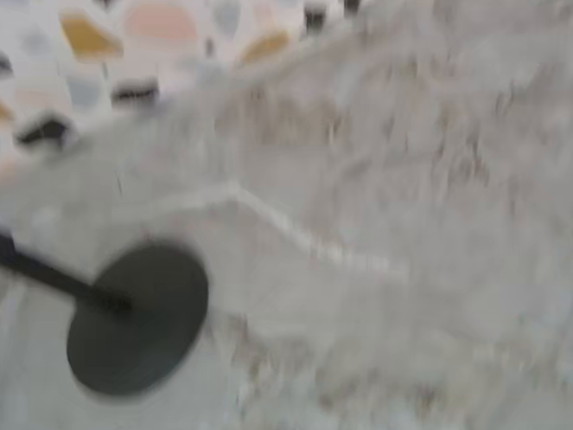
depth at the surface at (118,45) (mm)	588
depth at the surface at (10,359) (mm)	536
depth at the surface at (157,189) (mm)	542
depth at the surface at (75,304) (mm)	509
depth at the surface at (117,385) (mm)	470
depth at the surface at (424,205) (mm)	417
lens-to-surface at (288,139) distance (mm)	501
